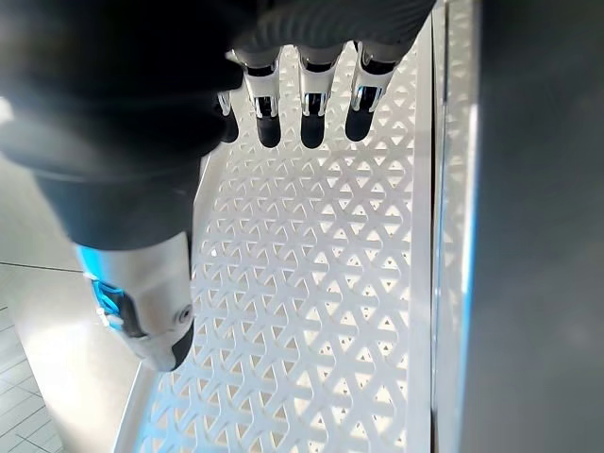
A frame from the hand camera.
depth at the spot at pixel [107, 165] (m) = 0.05
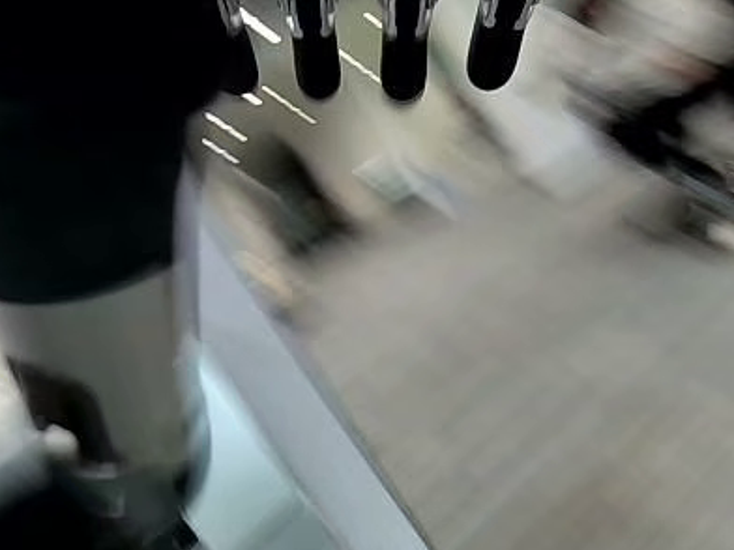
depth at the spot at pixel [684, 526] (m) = 1.14
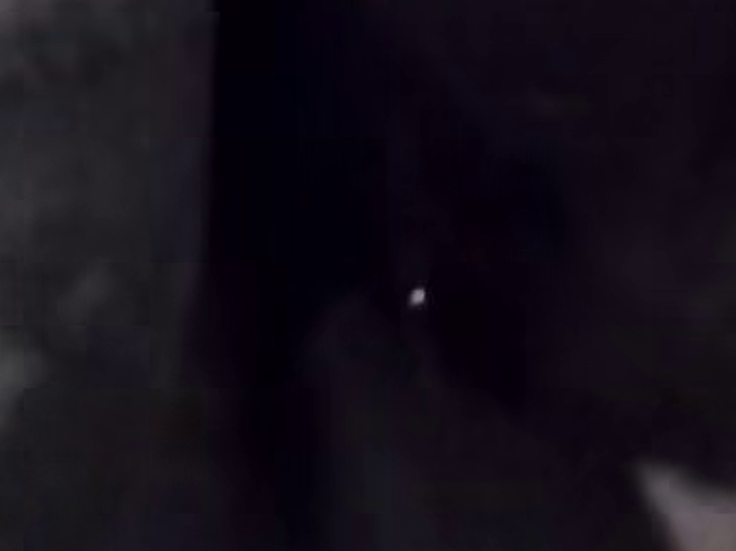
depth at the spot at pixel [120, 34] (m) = 0.06
